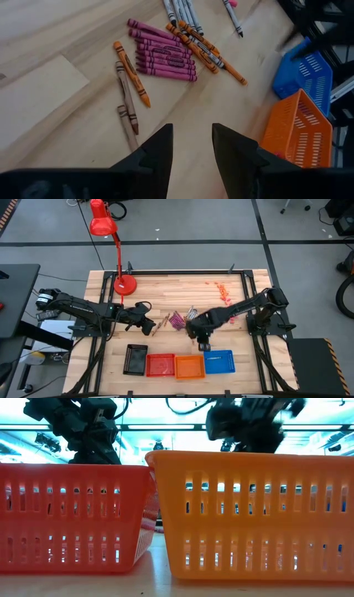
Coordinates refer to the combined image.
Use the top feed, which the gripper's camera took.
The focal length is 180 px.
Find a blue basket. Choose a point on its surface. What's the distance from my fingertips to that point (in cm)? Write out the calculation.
Where the fingertips would meet: pixel (194, 132), depth ≈ 11.0 cm
Blue basket: pixel (304, 72), depth ≈ 44.6 cm
Forward = object depth - fingertip depth = 44.6 - 11.0 = 33.6 cm
Right of the fingertips ≈ 30.7 cm
Down from the fingertips ≈ -9.2 cm
Straight-line distance = √(forward² + right² + down²) = √(33.6² + 30.7² + (-9.2)²) = 46.4 cm
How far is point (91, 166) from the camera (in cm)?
18.2
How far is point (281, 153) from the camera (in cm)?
25.8
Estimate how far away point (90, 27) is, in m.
0.217
